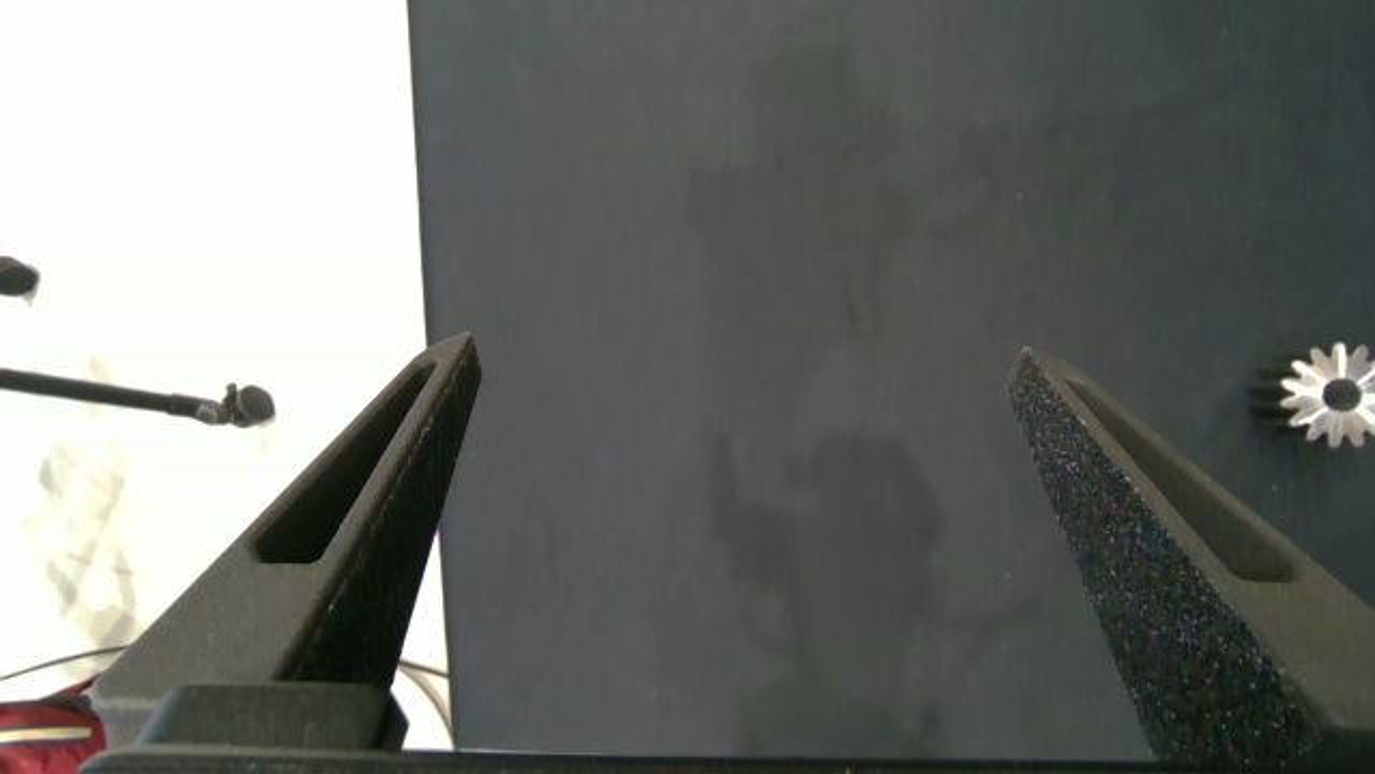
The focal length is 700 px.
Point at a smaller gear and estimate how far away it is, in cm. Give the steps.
Position in the image: (1328, 398)
Edges: (1327, 355), (1327, 443)
Size in pixels = 443 - 355 = 88 px
Physical size ≈ 4.2 cm
Depth = focal length * physical size / size in pixels = 700 * 4.2 / 88 = 33.4 cm
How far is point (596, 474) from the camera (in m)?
0.445
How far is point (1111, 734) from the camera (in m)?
0.376
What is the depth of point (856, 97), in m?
0.415
